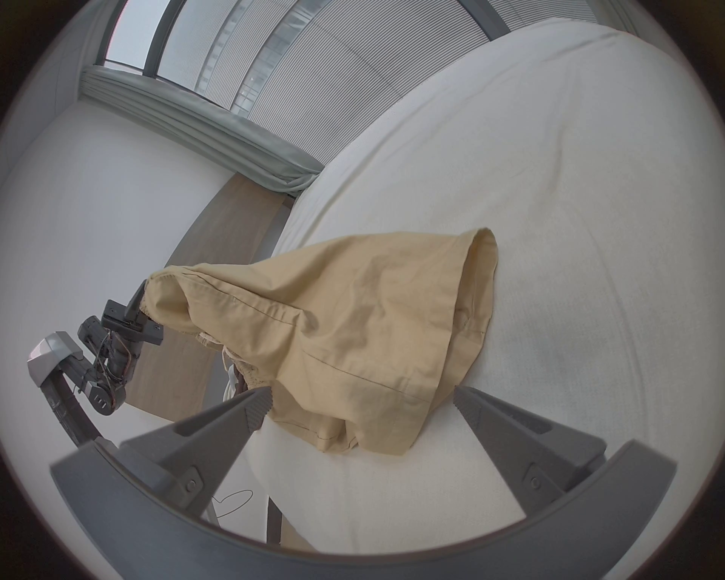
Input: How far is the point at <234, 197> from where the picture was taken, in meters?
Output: 0.995
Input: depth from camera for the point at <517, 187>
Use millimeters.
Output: 153
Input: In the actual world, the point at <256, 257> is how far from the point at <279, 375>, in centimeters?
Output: 98.0
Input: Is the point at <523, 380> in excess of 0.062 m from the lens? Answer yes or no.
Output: Yes
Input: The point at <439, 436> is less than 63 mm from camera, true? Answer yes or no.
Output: No
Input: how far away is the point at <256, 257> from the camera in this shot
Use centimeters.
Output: 100.6
